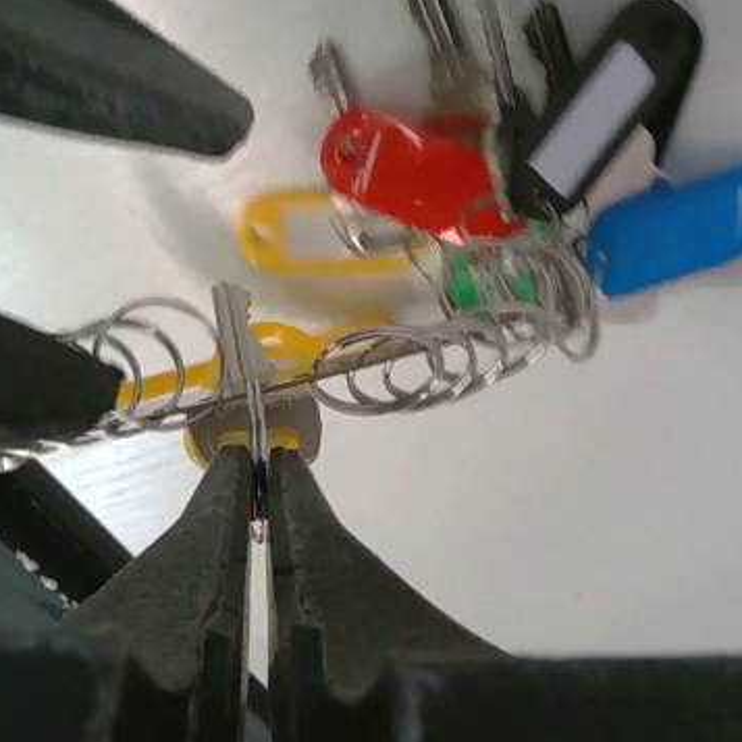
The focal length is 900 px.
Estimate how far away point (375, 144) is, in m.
0.202
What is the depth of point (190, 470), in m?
0.297
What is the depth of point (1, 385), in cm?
11.0
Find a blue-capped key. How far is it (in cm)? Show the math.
Location: (680, 229)
Endpoints: (675, 185), (703, 268)
Size in pixels = √((703 − 675)² + (268 − 185)²) = 88 px
Physical size ≈ 2.1 cm
Distance from the camera = focal length × physical size / size in pixels = 900 × 2.1 / 88 = 21.5 cm
